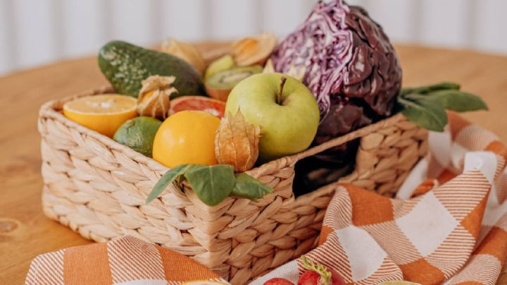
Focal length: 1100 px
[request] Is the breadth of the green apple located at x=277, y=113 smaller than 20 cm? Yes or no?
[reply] Yes.
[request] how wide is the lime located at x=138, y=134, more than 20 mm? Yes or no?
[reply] Yes.
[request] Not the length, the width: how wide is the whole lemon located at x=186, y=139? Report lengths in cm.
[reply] 6.0 cm.
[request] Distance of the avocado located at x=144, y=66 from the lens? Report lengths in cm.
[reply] 106.1 cm.
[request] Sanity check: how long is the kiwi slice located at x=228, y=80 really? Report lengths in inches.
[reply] 2.3 in.
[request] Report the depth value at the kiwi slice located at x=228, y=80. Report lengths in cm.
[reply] 108.6 cm.
